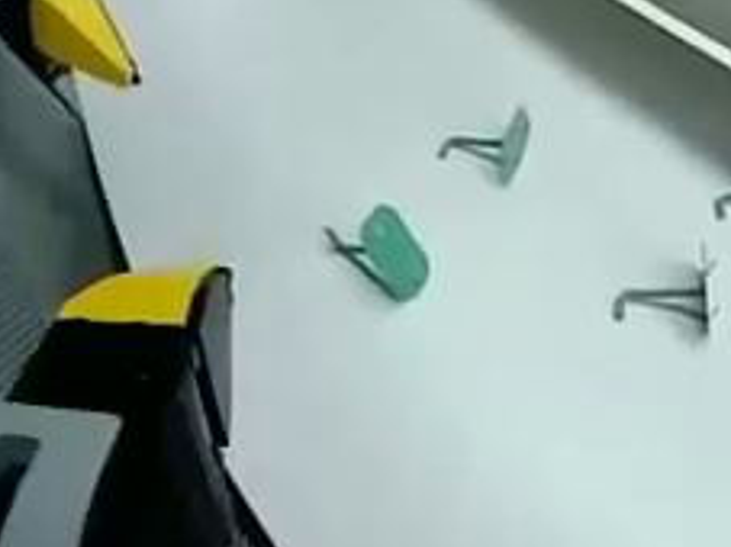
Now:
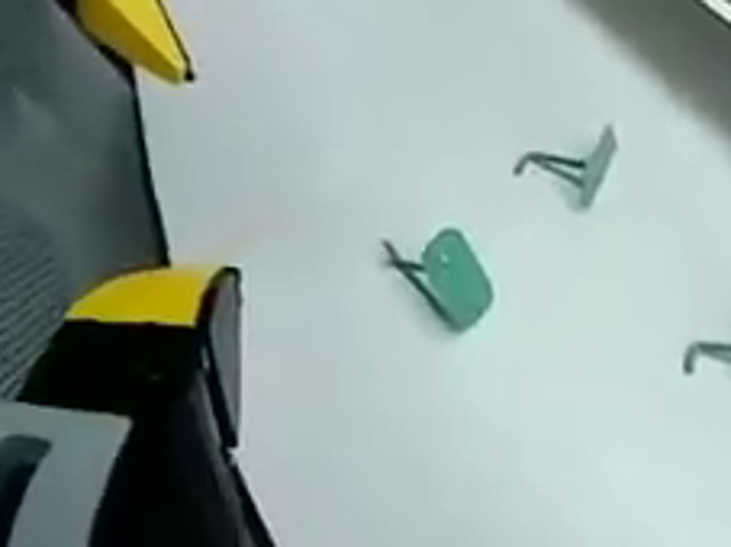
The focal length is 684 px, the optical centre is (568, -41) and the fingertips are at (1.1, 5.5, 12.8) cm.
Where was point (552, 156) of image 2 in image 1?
[471, 139]
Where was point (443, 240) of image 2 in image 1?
[377, 216]
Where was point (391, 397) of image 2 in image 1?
[341, 366]
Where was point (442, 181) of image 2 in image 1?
[375, 171]
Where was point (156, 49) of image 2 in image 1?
[104, 56]
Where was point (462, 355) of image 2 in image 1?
[404, 324]
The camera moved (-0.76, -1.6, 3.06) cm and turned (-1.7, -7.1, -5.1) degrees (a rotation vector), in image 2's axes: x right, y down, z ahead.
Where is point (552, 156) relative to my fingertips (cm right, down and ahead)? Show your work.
Match in image 1: (471, 139)
Lens distortion: small
Corrected for the turn = (471, 139) rotated by (1.7, 7.1, 5.1) degrees = (542, 110)
Disparity in y = 110 - 156 = -46 px
Pixels from centre = 110 - (-41) = 151 px
Depth = (focal length * move down - pixels from centre * move ahead) / disparity = (684 * (-1.6) - 151 * 3.06) / (-46) = (-1094.4 - 462.06) / (-46) = -1556.46 / (-46) = 33.8 cm
Right of the camera: about -0.8 cm
Down from the camera: about 10.0 cm
Offset = (right, down, depth) - fingertips = (-0.8, 10.0, 33.8) - (1.1, 5.5, 12.8) = (-1.9, 4.5, 21.0) cm
If I closed now, would that point be between the fingertips? no
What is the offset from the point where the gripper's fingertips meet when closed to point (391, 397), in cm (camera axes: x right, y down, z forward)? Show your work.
Match in image 1: (341, 366)
Lens distortion: too large to triangulate
Depth by eye: about 21.6 cm
Right of the camera: about -6.8 cm
Down from the camera: about 16.8 cm
Offset = (right, down, depth) - fingertips = (-6.8, 16.8, 21.6) - (1.1, 5.5, 12.8) = (-7.9, 11.3, 8.8) cm
If I closed now, would that point be between the fingertips? no
